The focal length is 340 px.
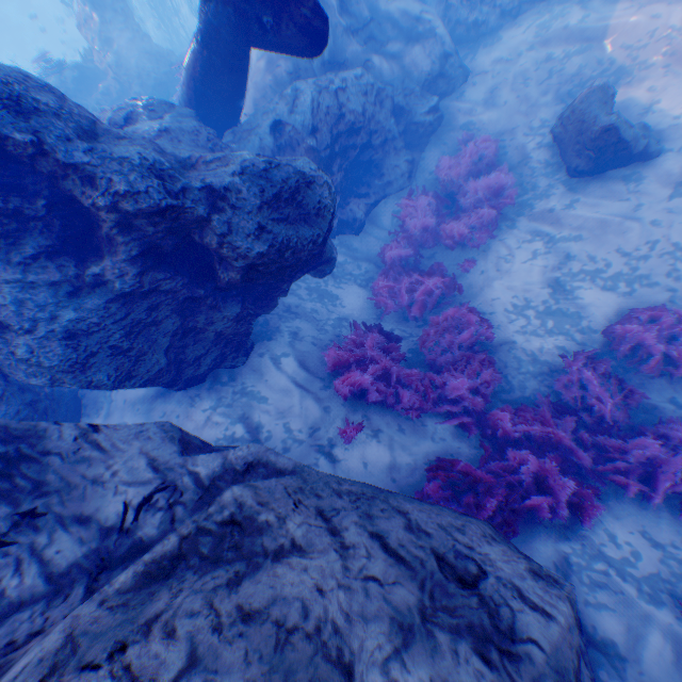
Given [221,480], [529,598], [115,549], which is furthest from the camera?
[221,480]

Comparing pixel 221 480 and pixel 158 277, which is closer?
pixel 221 480

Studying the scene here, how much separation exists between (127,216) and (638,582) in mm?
8015

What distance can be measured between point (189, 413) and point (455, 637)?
5641mm

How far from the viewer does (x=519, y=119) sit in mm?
9398

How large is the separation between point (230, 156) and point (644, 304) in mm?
7859

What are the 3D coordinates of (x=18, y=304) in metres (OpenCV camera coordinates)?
(-4.36, -0.50, 4.61)

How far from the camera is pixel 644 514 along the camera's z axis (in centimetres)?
490

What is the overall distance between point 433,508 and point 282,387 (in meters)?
3.76

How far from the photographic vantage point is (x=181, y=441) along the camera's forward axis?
4.03 meters

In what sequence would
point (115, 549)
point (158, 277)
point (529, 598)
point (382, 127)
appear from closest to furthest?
point (529, 598) → point (115, 549) → point (158, 277) → point (382, 127)

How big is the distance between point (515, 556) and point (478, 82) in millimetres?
12350

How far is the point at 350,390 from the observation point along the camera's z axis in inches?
244

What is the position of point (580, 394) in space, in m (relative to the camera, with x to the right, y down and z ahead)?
(4.38, 0.99, 6.25)

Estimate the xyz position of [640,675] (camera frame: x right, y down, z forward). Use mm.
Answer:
(3117, 3471, 3543)

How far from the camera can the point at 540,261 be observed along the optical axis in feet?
25.1

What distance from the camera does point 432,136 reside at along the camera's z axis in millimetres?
10453

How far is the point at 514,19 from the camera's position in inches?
409

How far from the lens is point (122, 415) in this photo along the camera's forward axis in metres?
6.98

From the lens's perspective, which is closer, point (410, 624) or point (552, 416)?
point (410, 624)

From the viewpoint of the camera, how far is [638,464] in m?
5.12

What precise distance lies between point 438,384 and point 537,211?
531 centimetres
